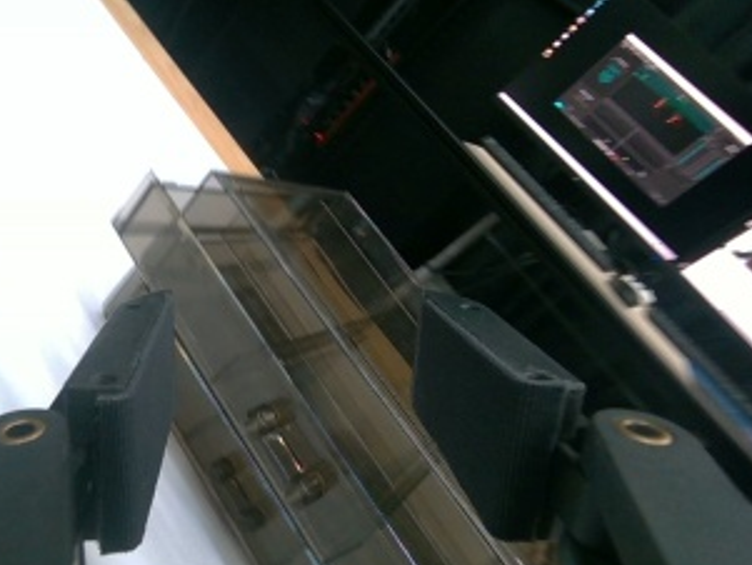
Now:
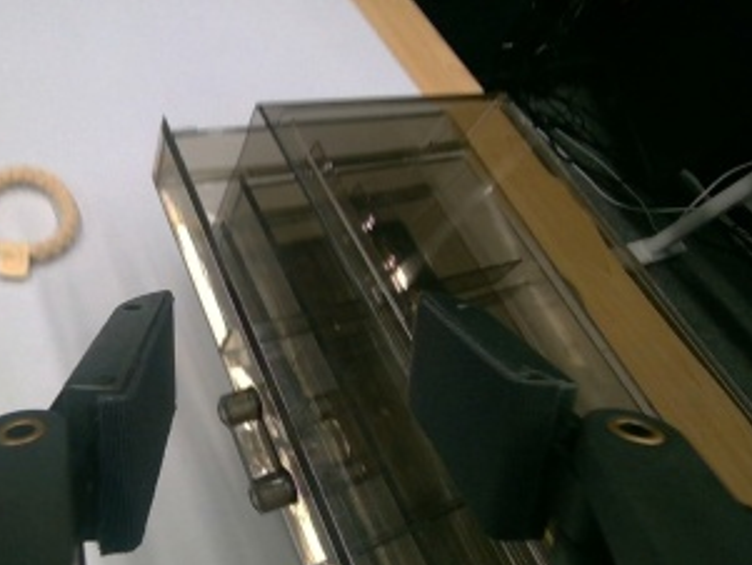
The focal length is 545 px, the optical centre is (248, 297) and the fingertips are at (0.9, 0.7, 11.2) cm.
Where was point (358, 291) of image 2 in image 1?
[303, 329]
